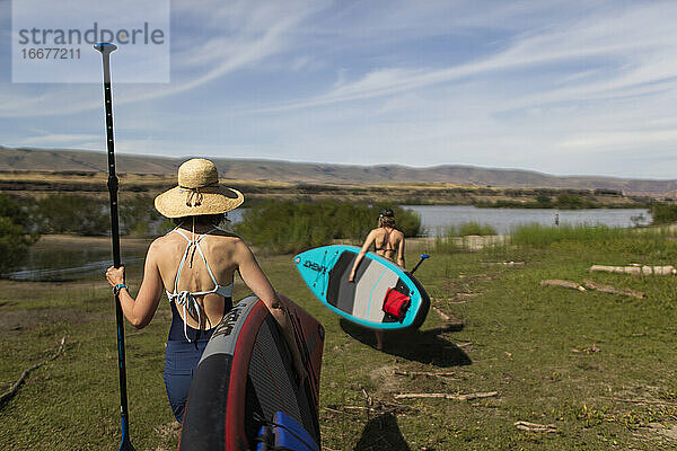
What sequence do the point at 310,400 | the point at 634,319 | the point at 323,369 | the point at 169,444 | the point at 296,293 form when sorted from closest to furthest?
the point at 310,400
the point at 169,444
the point at 323,369
the point at 634,319
the point at 296,293

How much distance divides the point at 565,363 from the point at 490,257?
9.27 metres

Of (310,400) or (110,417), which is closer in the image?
(310,400)

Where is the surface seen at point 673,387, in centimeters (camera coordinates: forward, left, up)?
(514, -357, -173)

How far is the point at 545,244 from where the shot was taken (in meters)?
17.3

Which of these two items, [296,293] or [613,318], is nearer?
[613,318]

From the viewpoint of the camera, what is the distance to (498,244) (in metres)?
17.7

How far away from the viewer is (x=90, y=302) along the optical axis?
9.38m

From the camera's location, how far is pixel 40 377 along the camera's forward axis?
5445 millimetres

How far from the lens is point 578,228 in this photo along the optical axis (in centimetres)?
1755

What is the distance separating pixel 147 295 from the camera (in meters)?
2.50

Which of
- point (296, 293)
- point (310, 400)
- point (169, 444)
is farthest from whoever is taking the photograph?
point (296, 293)

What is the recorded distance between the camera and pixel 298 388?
2885 mm

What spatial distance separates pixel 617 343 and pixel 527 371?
1883 millimetres

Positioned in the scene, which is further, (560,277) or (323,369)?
(560,277)

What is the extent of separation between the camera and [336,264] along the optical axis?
776cm

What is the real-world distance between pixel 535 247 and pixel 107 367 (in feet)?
48.9

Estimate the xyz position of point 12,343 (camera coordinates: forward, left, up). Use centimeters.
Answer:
(666, 450, -163)

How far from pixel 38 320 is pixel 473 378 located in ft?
22.5

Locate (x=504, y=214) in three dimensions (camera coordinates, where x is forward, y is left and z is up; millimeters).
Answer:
(51125, -17655, 1137)

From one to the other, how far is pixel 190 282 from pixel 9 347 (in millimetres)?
5499

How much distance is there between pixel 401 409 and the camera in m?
4.66

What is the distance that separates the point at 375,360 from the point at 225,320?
13.0 ft
